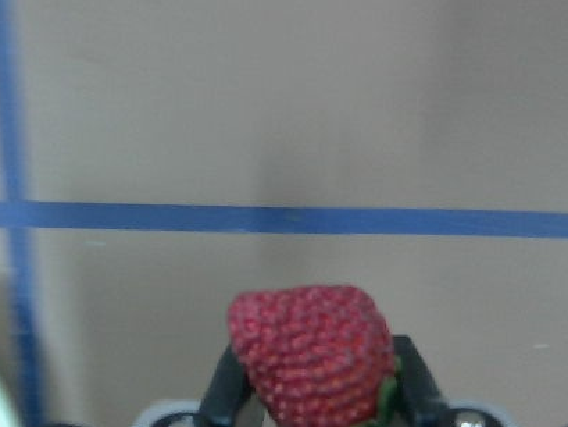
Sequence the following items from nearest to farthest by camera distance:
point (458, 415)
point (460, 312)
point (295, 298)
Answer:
point (458, 415), point (295, 298), point (460, 312)

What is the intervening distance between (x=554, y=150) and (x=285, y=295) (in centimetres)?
14.5

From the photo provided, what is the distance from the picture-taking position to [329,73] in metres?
0.227

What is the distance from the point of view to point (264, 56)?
224 mm

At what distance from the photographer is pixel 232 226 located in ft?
0.774

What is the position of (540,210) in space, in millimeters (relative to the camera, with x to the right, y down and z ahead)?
(95, -1, 242)

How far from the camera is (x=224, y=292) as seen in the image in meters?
0.241

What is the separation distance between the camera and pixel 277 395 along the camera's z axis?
12.9cm

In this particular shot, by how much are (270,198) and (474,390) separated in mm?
111

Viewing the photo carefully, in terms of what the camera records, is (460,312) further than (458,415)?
Yes

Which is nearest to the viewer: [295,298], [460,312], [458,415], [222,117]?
[458,415]

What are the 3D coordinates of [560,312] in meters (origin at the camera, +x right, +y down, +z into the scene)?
(0.106, 0.038, 0.251)

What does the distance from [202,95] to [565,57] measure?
5.07 inches

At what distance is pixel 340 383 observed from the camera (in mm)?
127

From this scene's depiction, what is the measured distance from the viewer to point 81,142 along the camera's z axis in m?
0.226

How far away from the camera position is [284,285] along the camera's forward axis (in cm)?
24.2

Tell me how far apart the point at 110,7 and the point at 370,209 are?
114 mm

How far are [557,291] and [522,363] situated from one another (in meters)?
0.031

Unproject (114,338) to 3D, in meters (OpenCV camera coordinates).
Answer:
(-0.064, 0.047, 0.242)

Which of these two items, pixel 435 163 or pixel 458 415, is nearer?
pixel 458 415

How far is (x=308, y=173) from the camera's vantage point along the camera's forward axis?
0.766ft

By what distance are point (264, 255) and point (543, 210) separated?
4.12 inches
